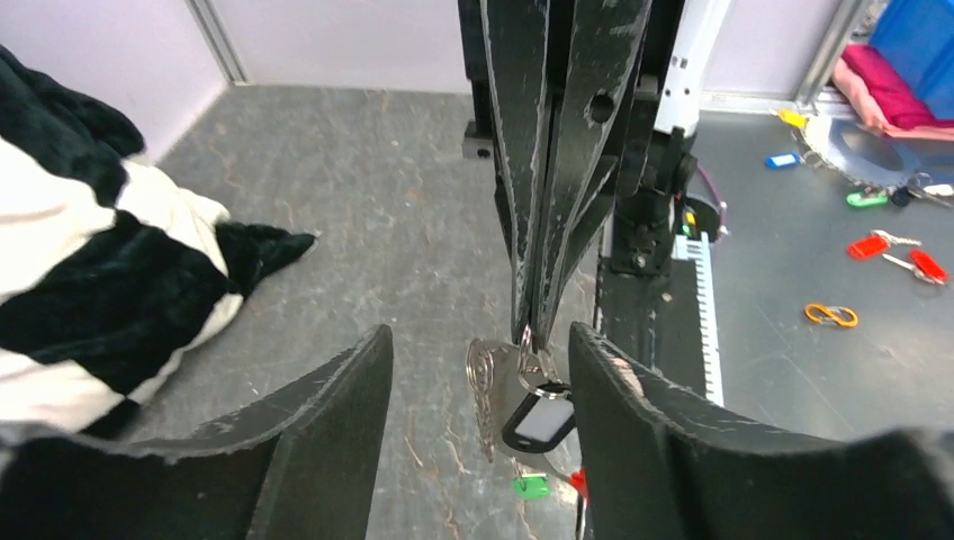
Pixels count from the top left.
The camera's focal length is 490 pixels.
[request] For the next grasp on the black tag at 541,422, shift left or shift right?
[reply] right
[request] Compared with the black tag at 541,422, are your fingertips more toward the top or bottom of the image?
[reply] top
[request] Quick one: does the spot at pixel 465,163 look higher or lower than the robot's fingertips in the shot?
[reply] higher
